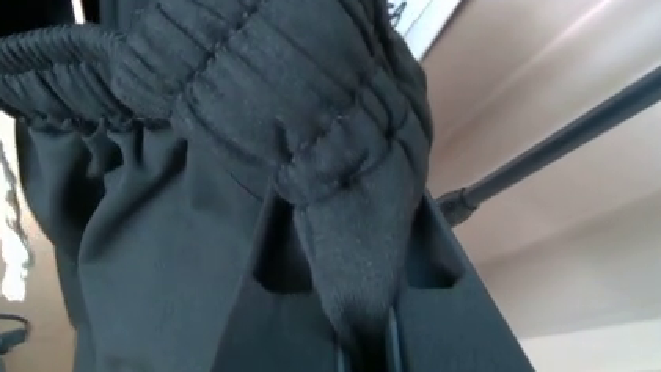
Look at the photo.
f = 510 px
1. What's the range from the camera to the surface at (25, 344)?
Roughly 38.6 inches
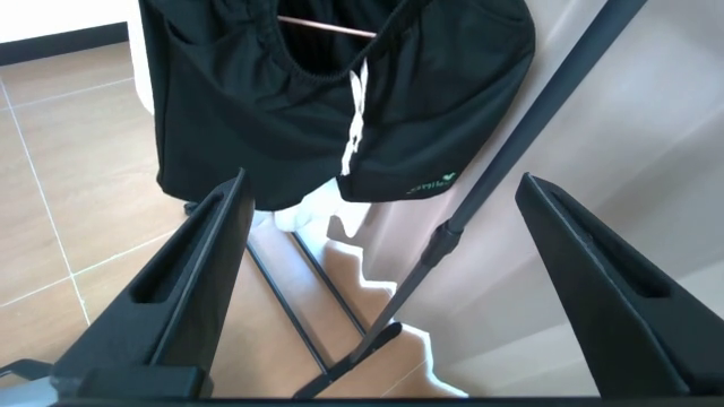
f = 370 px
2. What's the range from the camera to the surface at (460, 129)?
Roughly 21.3 inches
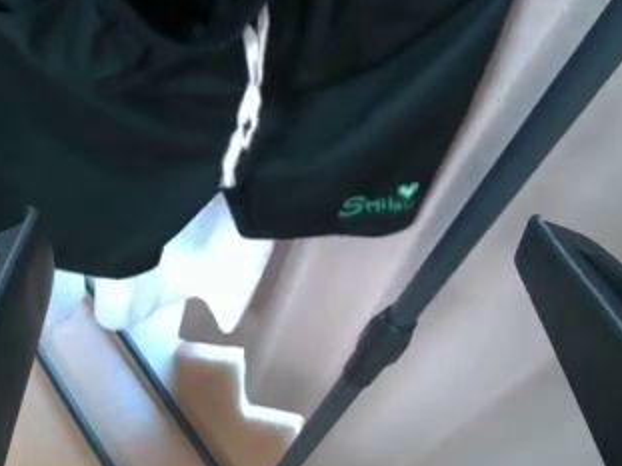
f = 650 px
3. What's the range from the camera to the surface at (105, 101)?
Roughly 20.1 inches
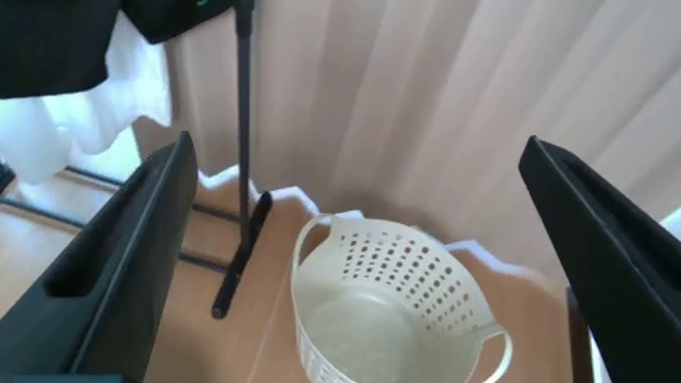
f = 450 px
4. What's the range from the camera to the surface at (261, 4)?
Roughly 35.0 inches
